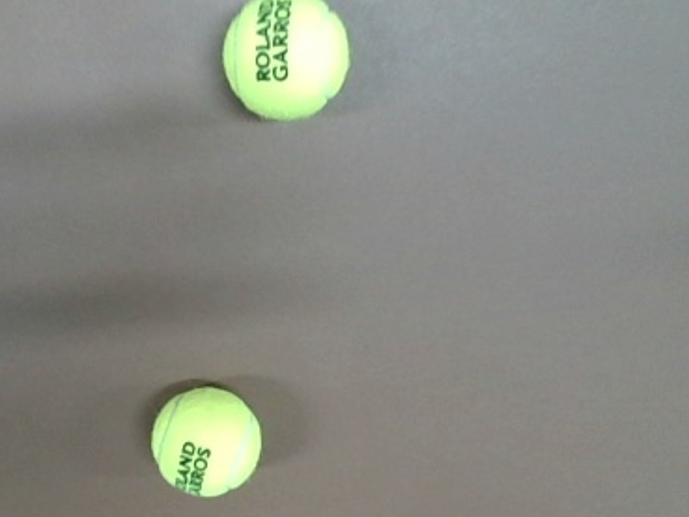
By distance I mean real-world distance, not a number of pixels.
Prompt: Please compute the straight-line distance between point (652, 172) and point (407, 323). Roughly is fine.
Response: roughly 18 cm

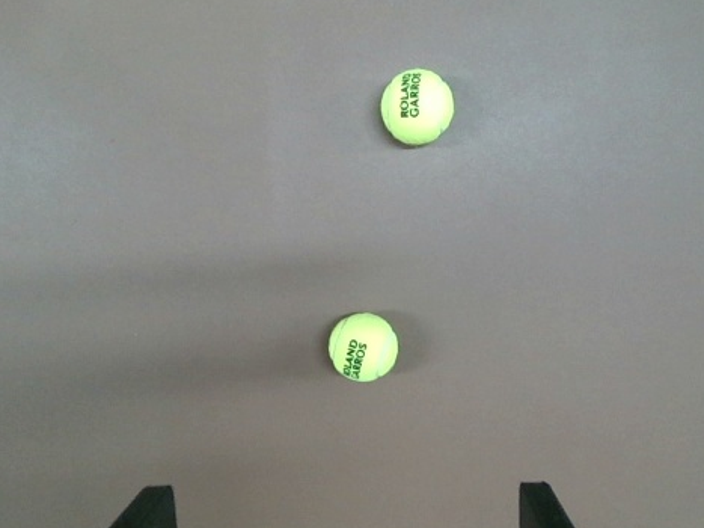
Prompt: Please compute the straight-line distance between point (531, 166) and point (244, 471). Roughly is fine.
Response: roughly 45 cm

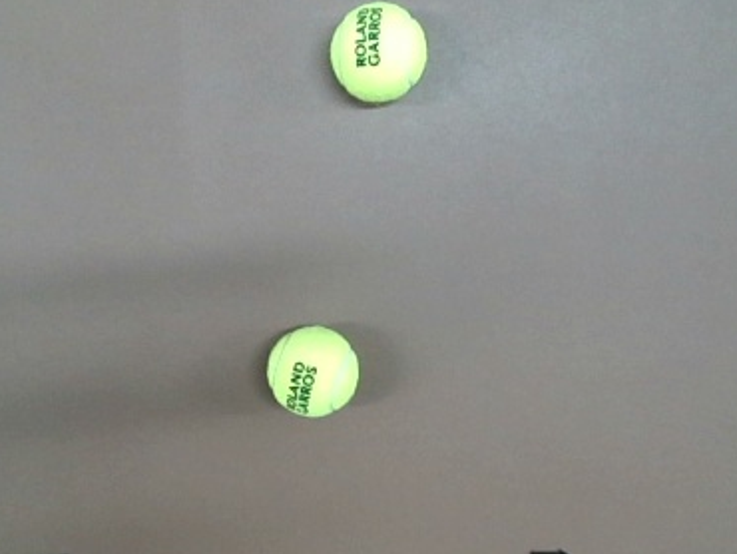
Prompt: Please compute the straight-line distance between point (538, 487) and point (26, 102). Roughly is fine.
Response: roughly 51 cm

